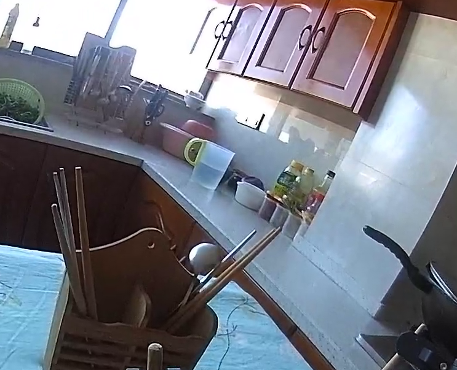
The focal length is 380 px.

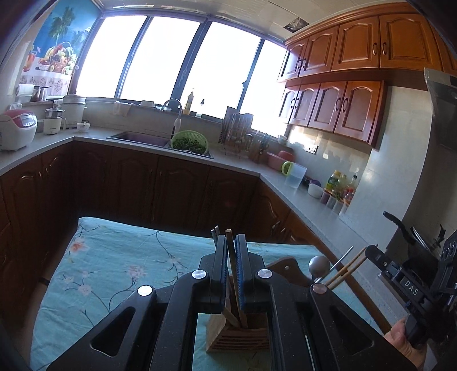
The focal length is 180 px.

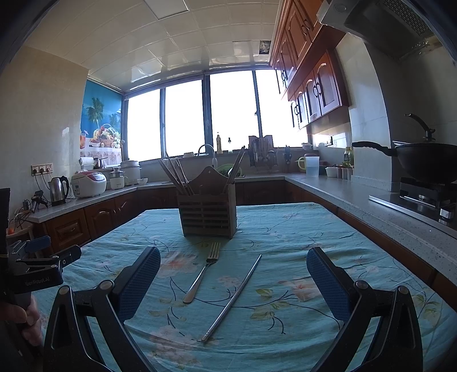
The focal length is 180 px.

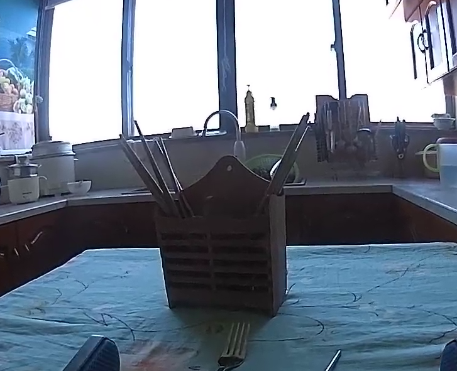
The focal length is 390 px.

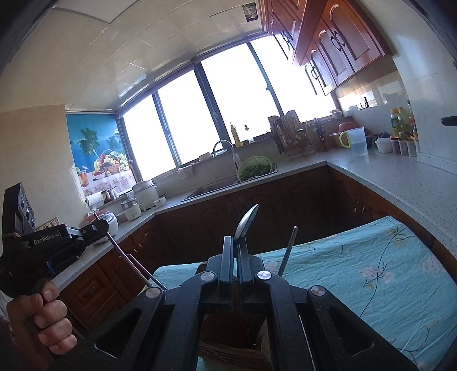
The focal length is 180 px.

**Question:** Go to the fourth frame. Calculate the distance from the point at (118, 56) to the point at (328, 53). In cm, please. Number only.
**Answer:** 126.5

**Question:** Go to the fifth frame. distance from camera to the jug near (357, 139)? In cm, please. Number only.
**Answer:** 81.9

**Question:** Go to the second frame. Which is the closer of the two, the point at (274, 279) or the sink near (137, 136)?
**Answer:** point at (274, 279)

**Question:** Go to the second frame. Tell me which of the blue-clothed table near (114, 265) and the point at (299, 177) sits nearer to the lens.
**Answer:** blue-clothed table near (114, 265)

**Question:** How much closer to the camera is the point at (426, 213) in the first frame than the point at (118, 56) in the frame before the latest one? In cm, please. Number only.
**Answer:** 136.3

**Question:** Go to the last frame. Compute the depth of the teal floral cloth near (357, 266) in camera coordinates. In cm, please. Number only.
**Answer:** 26.3

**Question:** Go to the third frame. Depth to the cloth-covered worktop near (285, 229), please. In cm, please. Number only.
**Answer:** 44.6

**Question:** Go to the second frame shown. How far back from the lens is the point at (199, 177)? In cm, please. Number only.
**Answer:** 117.2

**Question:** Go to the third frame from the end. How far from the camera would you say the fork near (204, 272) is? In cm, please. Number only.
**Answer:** 28.4

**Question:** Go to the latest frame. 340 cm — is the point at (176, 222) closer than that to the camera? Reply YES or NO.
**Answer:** YES

